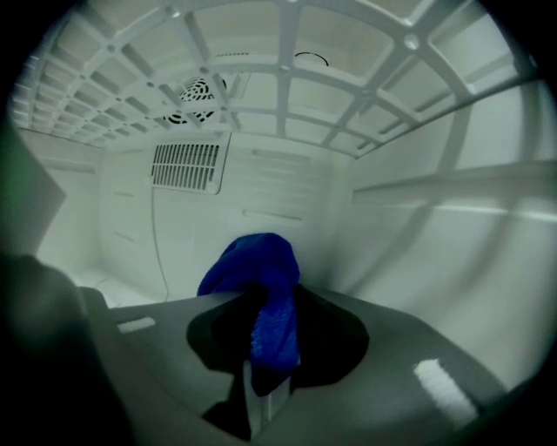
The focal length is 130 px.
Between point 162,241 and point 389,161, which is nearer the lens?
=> Point 389,161
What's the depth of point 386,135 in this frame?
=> Roughly 6.1 centimetres
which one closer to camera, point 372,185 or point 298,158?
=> Point 372,185
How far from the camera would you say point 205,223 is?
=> Roughly 12.5 centimetres
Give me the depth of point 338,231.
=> Roughly 11.5 centimetres
